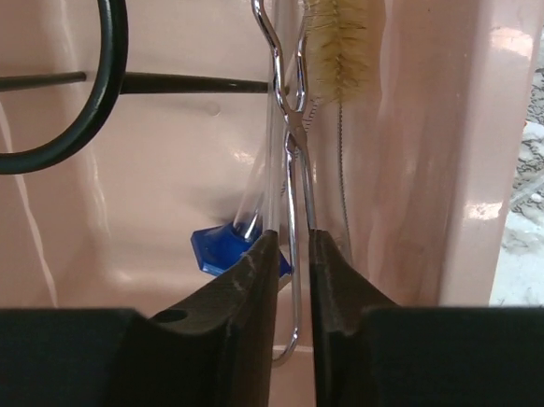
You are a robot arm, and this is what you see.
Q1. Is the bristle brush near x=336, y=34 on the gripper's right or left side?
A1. Right, as far as I can tell.

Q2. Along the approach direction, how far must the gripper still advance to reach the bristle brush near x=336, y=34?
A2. Something like 8.8 centimetres.

